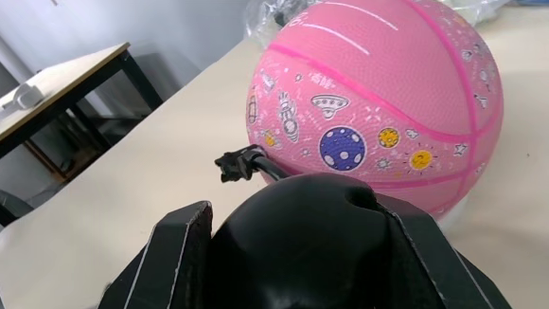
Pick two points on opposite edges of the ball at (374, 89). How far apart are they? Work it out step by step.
Actual span ≈ 15.5 cm
Edges: (263, 56), (500, 127)
Span in pixels = √((500 − 263)² + (127 − 56)²) = 247 px
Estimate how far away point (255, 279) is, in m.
0.074
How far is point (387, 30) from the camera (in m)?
0.206
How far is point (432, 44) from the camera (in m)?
0.203
